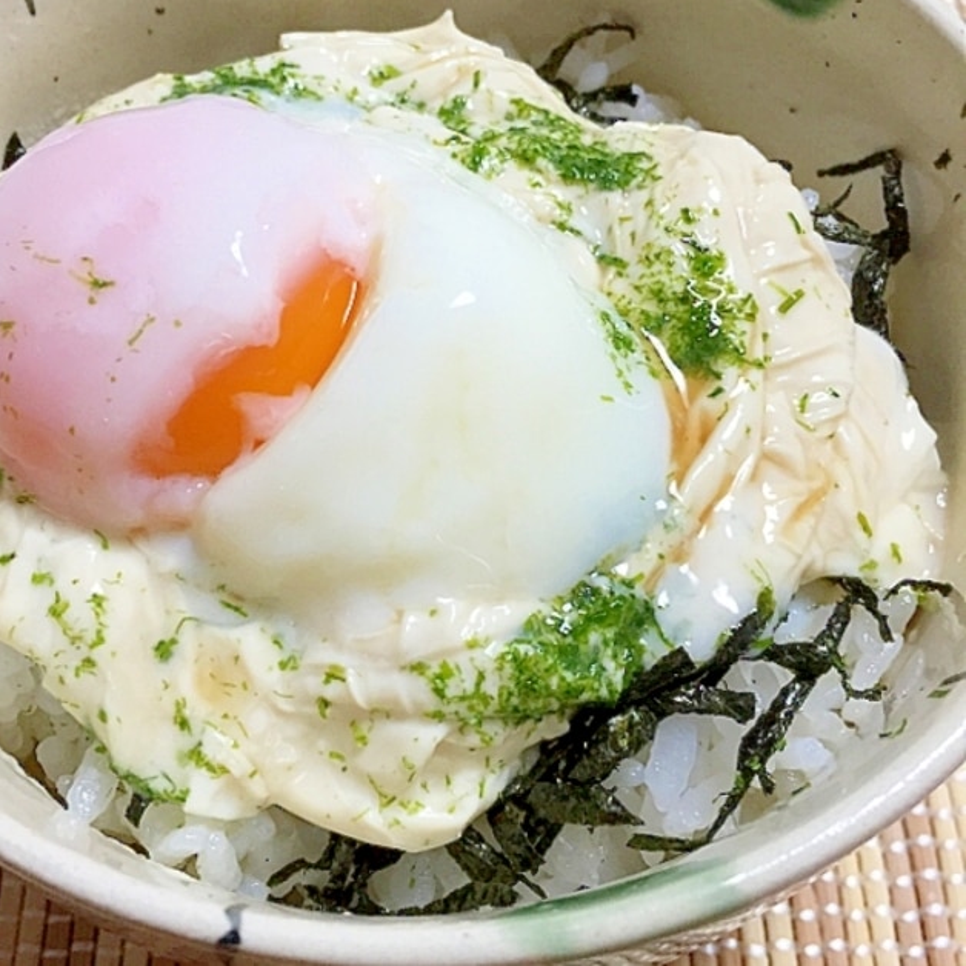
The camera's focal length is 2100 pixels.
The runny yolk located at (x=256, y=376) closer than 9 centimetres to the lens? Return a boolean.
false

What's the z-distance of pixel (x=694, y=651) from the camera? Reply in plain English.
Pixel (x=694, y=651) is at a depth of 22.0 centimetres.

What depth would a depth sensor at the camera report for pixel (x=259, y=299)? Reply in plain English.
Along the camera's viewing axis, pixel (x=259, y=299) is 21.3 centimetres out.

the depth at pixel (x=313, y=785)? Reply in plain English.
The z-distance from the camera to pixel (x=313, y=785) is 21.5 centimetres.

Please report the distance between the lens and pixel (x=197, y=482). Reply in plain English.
Measured from the camera, pixel (x=197, y=482) is 21.7 centimetres away.

